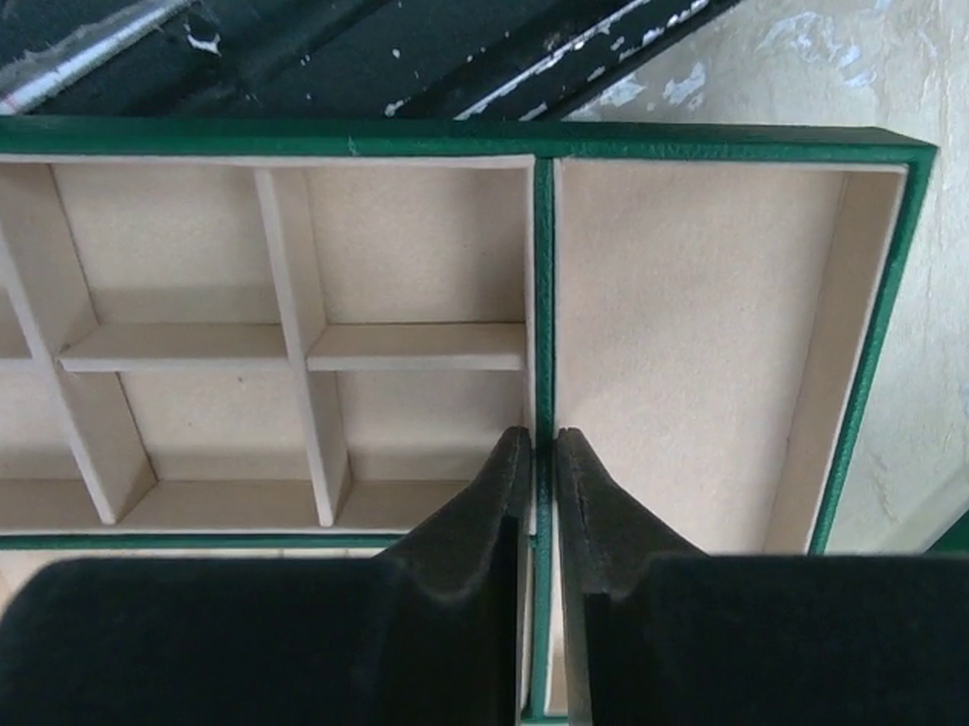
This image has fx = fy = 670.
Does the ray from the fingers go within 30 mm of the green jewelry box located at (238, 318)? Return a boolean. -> False
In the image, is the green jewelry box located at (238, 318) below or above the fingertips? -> Above
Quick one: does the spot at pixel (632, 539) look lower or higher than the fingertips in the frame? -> Lower
